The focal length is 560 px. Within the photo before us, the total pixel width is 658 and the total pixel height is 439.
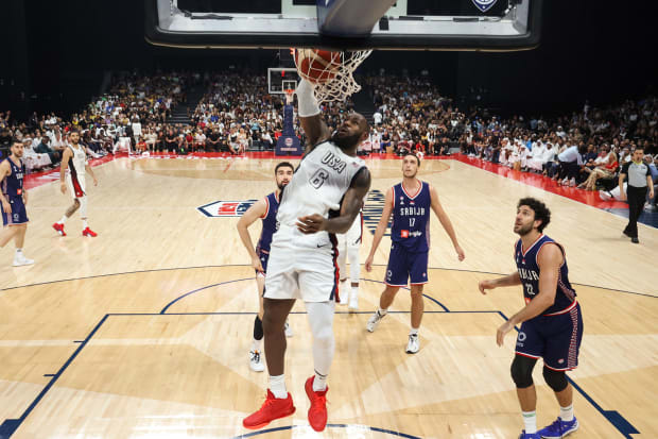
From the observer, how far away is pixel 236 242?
30.3 feet

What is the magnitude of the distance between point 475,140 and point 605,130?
6.49m

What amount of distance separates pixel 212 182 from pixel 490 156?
39.9 ft

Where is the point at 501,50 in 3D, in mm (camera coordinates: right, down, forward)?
(1347, -1318, 4391)

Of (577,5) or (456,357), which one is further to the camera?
(577,5)

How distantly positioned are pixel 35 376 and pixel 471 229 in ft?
25.8

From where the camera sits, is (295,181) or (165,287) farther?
(165,287)

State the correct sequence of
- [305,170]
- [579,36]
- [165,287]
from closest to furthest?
[305,170] < [165,287] < [579,36]

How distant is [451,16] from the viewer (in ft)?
14.5

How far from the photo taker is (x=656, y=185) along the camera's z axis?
12.4 m

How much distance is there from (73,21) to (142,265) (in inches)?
1071

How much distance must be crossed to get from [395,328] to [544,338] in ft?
7.35

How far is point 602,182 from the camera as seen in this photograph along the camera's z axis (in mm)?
14266

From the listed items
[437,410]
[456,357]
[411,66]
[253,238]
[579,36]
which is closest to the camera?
[437,410]

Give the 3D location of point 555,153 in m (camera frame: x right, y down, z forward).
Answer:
(7.09, -2.06, 17.58)

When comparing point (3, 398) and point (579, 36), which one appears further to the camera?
point (579, 36)

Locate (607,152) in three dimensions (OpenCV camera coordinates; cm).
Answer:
(730, -175, 1473)

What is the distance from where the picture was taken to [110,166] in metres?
19.8

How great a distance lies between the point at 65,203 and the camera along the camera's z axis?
41.1 ft

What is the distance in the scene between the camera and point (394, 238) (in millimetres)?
5145

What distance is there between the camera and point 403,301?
21.5ft

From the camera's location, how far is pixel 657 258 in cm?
848

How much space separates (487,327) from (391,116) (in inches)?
948
